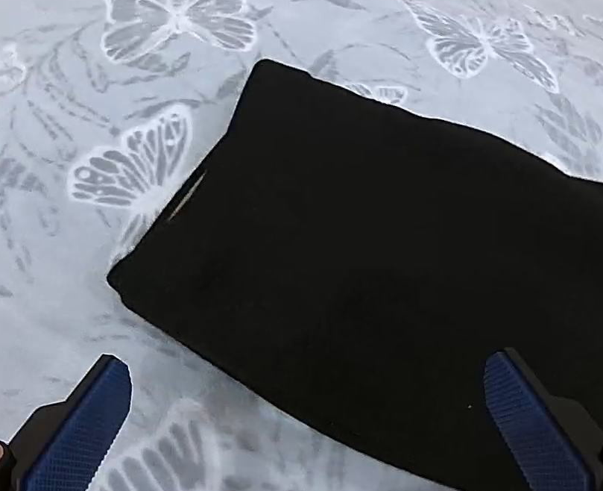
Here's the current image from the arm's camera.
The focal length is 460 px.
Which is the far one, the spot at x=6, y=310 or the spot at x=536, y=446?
spot at x=6, y=310

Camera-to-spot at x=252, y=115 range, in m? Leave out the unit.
0.231

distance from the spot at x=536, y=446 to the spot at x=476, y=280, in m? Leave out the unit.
0.128

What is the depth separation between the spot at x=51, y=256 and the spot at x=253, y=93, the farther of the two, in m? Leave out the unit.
0.037

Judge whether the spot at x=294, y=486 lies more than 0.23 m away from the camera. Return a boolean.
false

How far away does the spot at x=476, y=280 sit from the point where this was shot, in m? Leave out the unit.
0.203

